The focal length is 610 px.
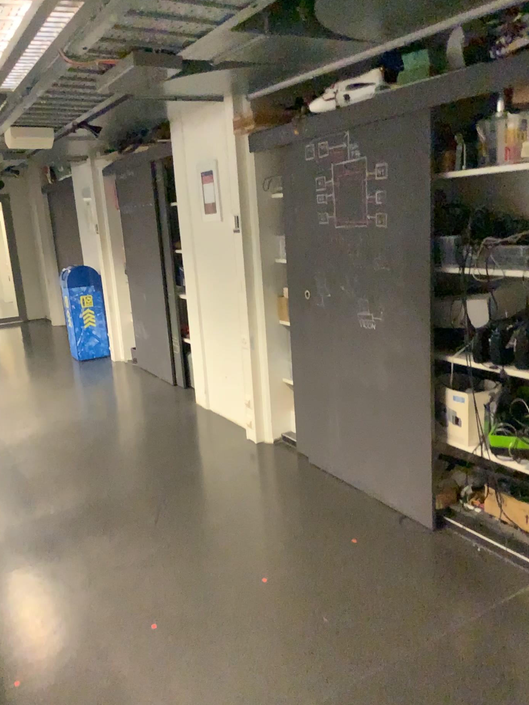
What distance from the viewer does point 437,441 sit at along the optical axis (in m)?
3.06

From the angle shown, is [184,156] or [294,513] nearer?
[294,513]

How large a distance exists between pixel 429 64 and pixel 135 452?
2.93m

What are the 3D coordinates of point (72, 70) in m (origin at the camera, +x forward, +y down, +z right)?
(2.30, -1.07, -0.73)

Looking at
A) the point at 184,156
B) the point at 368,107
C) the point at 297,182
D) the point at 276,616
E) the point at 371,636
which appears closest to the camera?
the point at 371,636

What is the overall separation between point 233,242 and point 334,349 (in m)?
1.09

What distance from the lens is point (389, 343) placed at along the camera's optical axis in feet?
9.61

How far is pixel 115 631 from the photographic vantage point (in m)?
2.33

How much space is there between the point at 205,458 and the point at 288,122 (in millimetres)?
2133

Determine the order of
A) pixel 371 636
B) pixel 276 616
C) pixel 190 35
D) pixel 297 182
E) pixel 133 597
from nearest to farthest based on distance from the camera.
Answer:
1. pixel 190 35
2. pixel 371 636
3. pixel 276 616
4. pixel 133 597
5. pixel 297 182

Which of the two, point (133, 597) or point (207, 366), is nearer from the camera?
point (133, 597)

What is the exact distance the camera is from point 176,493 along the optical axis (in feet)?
11.4

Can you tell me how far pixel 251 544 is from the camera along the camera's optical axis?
9.44 ft

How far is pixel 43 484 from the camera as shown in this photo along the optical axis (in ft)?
12.2

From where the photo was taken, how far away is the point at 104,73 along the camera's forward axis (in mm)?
2347

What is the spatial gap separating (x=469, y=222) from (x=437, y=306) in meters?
0.42

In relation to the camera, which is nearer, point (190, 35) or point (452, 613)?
point (190, 35)

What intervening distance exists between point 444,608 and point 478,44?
215 cm

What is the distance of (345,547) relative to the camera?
2792mm

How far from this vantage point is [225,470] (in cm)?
376

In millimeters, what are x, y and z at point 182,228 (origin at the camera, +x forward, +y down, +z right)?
(4857, -988, -657)

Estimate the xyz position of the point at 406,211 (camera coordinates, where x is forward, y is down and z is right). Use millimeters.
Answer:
(2682, -623, 626)

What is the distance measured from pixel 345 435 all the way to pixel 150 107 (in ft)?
7.97
